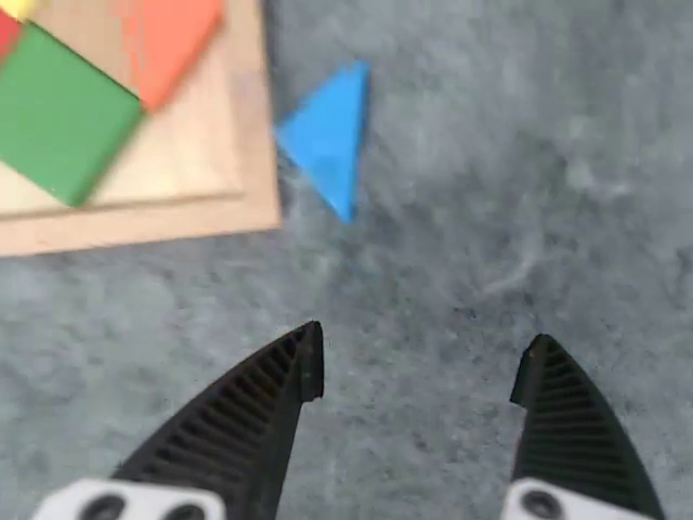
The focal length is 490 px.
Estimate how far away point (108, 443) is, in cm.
15.7
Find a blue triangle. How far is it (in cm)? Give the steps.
Location: (330, 138)
Endpoints: (276, 130), (362, 142)
Size in the image = √((362 - 276)² + (142 - 130)²) = 87 px
True size ≈ 2.5 cm
Depth = focal length · true size / size in the image = 490 · 2.5 / 87 = 14.1 cm
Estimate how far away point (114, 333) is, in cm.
15.2
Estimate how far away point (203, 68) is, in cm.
14.0
